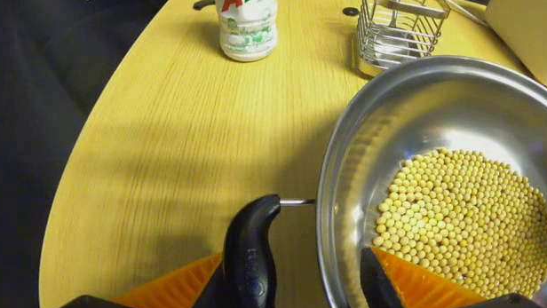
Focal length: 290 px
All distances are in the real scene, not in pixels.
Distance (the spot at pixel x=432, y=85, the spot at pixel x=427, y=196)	0.09 meters
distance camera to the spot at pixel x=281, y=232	0.19 meters
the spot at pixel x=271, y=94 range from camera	0.26 meters
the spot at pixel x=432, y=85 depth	0.18 meters
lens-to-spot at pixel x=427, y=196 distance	0.19 meters
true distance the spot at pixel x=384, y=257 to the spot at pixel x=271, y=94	0.19 meters
